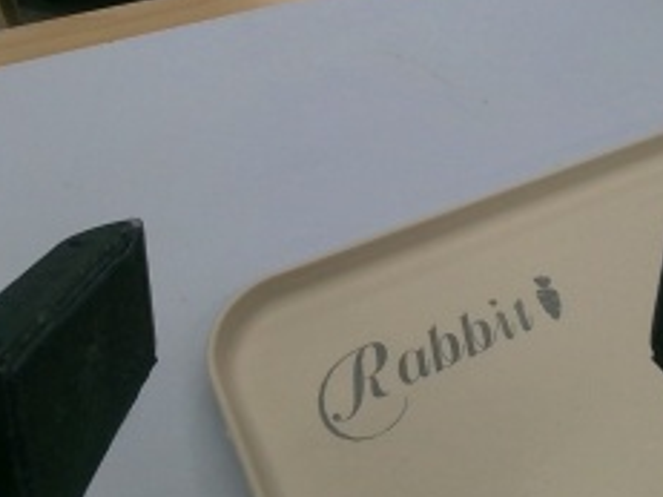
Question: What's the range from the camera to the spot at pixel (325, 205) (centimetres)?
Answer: About 27.8 cm.

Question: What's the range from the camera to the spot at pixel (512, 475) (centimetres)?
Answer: About 19.2 cm.

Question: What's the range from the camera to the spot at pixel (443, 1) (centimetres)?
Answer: About 41.5 cm.

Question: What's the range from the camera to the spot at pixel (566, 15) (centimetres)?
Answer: About 39.4 cm.

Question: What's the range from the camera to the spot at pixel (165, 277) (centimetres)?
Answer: About 25.2 cm.

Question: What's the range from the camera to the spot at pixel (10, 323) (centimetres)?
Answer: About 6.8 cm.

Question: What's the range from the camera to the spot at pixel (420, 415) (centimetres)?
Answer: About 20.7 cm.

